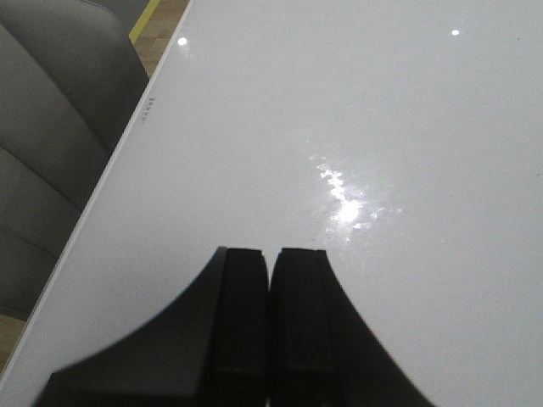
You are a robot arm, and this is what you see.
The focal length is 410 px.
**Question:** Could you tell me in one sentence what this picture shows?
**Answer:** It shows a shiny white tabletop seen from above, with dark gripper fingers at the bottom and a grey padded seat at the left.

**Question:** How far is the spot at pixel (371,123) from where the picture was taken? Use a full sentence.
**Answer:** The estimated depth of the spot at pixel (371,123) from the camera is 48.3 centimeters.

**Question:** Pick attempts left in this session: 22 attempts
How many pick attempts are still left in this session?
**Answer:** 22 attempts

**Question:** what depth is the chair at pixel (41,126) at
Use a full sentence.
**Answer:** The chair at pixel (41,126) appears at a camera distance of 61.0 centimeters.

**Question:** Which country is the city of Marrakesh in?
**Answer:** Marrakesh is in Morocco.

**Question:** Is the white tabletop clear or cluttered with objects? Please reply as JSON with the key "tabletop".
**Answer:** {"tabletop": "clear"}

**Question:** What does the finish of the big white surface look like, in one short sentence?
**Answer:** It is smooth and glossy, with bright spots of light reflecting off it.

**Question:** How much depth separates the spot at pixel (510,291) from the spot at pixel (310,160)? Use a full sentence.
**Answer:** The front-to-back separation from the spot at pixel (510,291) back to the spot at pixel (310,160) is 11.3 centimeters.

